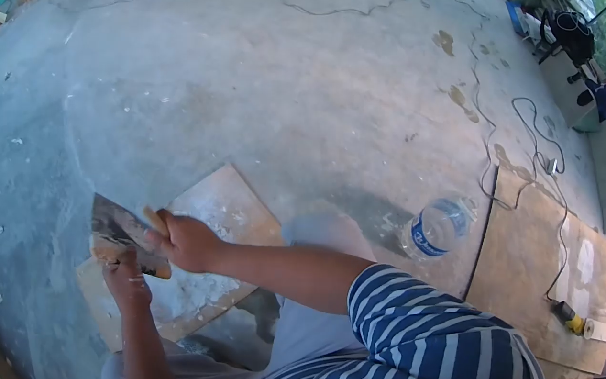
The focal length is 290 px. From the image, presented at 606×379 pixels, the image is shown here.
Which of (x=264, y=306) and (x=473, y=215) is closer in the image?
(x=473, y=215)

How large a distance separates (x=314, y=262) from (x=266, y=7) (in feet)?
5.240

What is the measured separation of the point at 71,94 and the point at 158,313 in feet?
3.875

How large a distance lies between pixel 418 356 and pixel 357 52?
139.4 centimetres

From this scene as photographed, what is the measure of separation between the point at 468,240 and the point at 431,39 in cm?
116.7

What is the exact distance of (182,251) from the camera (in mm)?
402

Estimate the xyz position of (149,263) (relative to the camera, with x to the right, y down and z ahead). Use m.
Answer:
(-0.280, 0.144, 0.479)

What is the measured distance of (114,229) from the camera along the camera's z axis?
430mm

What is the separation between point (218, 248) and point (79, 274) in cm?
84.3

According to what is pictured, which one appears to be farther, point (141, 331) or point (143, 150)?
point (143, 150)

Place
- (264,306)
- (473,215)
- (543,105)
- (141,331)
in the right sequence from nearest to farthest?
(141,331) → (473,215) → (264,306) → (543,105)

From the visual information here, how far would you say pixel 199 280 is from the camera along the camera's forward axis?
86.3 centimetres

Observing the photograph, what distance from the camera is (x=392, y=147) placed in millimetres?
1118

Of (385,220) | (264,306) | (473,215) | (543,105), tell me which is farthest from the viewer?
(543,105)

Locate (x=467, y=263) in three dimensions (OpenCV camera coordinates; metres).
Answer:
(0.602, 0.286, 0.931)

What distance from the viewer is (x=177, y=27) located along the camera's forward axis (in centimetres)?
138.8

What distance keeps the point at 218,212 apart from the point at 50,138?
962 millimetres

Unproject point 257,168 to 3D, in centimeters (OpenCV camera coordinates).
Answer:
(-16.6, -7.4, 105.1)

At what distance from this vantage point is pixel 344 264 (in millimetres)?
410

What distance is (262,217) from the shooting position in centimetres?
96.7

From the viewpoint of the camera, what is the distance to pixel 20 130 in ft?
3.230

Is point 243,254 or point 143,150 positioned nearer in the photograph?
point 243,254

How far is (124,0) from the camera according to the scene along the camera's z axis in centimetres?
150.7
